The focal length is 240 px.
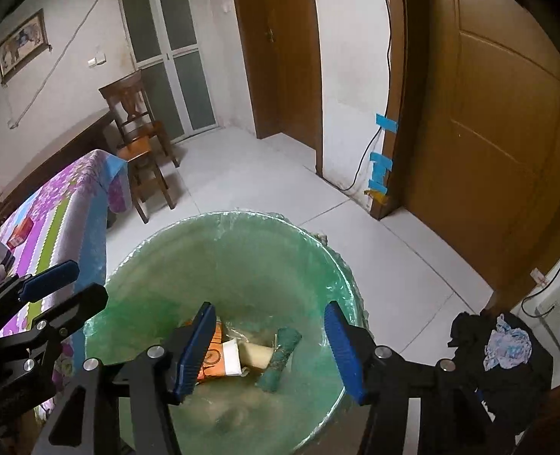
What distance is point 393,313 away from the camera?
2.830 feet

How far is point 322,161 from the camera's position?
146.4cm

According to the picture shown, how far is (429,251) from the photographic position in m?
1.049

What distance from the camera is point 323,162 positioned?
1464 mm

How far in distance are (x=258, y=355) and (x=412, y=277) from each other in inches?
37.64

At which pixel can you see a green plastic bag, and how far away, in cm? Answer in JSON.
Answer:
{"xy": [232, 253], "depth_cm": 26.2}

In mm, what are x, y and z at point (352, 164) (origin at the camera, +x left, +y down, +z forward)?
(-405, -354, 1234)

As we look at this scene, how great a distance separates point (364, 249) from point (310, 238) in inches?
38.63

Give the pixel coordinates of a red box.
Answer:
(21,231)

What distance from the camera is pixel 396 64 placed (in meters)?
0.684

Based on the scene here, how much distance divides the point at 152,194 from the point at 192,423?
177.0 cm

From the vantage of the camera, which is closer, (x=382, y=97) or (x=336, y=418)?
(x=336, y=418)

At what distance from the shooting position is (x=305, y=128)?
5.862 ft

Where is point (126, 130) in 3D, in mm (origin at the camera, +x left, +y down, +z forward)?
(1480, -992, 1796)

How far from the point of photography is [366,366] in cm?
6.6

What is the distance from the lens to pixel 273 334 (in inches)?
12.00

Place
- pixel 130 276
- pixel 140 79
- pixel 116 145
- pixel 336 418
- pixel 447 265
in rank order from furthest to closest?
pixel 116 145, pixel 140 79, pixel 447 265, pixel 130 276, pixel 336 418

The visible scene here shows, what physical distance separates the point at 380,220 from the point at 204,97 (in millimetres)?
2137

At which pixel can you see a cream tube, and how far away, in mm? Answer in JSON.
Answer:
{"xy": [256, 354], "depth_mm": 273}

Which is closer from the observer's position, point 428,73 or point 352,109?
point 428,73
